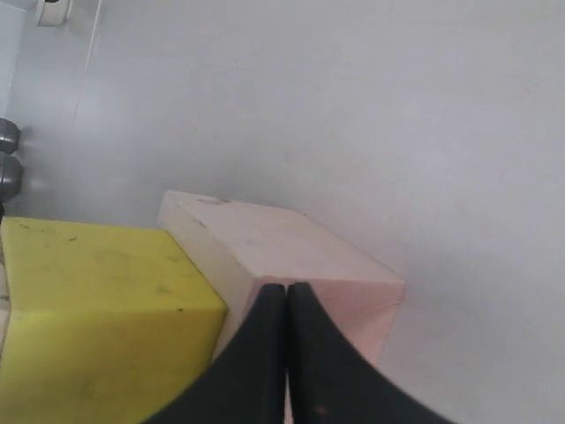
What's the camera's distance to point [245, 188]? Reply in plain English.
The image puts point [245, 188] at a depth of 29.5 cm.
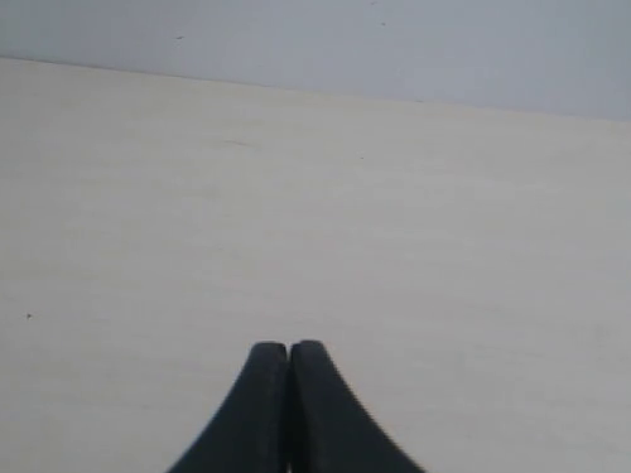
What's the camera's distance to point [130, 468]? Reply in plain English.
The image puts point [130, 468] at a depth of 29.1 cm.
